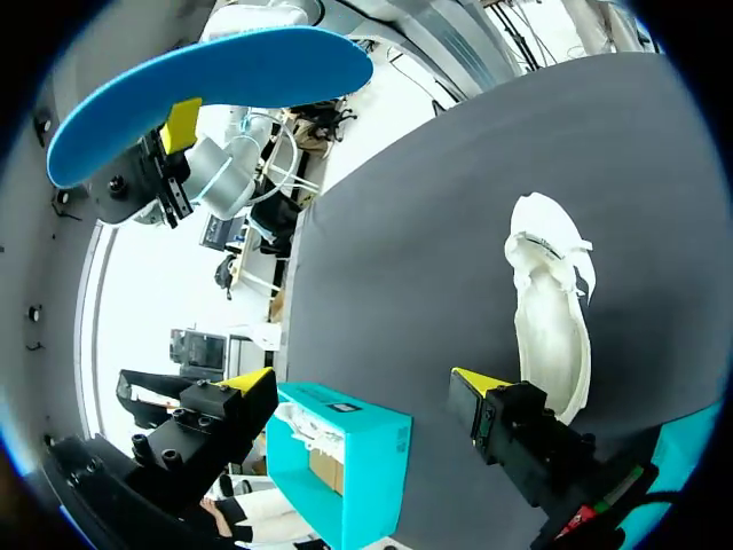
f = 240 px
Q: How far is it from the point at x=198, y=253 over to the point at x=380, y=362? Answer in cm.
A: about 296.6 cm
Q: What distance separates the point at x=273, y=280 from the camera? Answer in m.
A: about 3.078 m
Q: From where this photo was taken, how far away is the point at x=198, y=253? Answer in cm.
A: about 249.7 cm
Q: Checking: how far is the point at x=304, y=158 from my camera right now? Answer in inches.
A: about 146.3 in
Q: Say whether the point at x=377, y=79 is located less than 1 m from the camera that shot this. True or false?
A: false
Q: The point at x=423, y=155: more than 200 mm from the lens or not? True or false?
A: true
